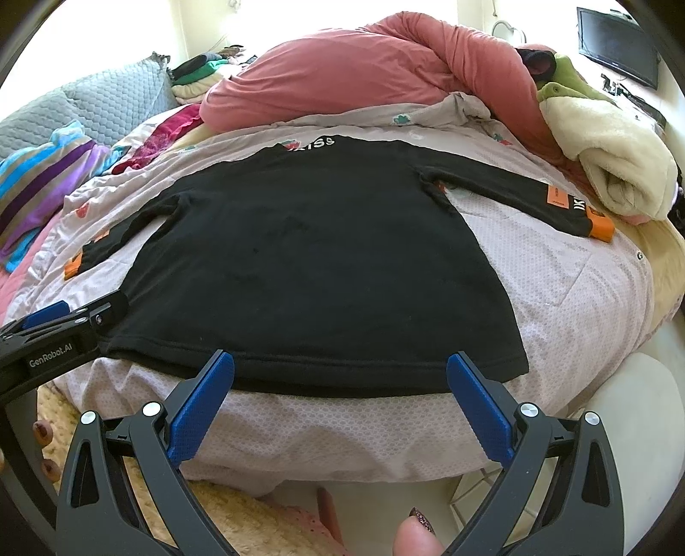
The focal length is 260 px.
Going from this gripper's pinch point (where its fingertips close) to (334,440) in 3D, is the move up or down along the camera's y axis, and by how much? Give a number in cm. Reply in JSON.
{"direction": "down", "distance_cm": 7.4}

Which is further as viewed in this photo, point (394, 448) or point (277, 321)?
point (277, 321)

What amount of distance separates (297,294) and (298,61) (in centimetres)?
60.7

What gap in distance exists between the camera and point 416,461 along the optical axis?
0.167 meters

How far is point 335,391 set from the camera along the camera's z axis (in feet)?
0.565

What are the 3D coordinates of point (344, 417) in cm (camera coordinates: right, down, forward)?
(0.3, 9.4, 16.4)

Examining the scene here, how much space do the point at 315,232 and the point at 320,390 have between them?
0.558 feet

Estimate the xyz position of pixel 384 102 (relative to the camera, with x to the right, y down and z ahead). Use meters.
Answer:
(0.103, -0.425, 0.513)

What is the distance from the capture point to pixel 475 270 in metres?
0.220

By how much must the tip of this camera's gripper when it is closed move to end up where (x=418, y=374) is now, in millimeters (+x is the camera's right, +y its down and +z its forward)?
(53, 29, 40)

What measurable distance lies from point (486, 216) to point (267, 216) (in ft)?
0.897

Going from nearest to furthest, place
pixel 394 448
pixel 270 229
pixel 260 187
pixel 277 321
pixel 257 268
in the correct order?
pixel 394 448, pixel 277 321, pixel 257 268, pixel 270 229, pixel 260 187

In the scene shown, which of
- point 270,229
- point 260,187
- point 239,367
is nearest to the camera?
point 239,367

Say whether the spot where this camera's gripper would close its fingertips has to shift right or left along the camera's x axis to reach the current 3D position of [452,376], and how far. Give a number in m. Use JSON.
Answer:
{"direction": "right", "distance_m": 0.049}

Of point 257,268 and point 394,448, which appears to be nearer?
point 394,448

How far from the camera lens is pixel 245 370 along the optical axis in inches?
6.91

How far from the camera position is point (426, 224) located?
10.85 inches

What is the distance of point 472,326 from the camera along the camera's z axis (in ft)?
0.607

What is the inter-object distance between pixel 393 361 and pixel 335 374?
41 mm

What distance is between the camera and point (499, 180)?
34.0cm

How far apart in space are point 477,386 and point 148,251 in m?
0.373

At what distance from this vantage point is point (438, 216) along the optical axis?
28.5cm

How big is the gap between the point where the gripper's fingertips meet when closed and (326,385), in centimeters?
5.5

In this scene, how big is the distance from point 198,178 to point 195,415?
487 mm

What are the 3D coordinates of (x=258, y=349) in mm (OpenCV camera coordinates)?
(-62, 51, 186)

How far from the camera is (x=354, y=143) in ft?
1.481

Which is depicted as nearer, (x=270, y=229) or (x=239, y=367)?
(x=239, y=367)
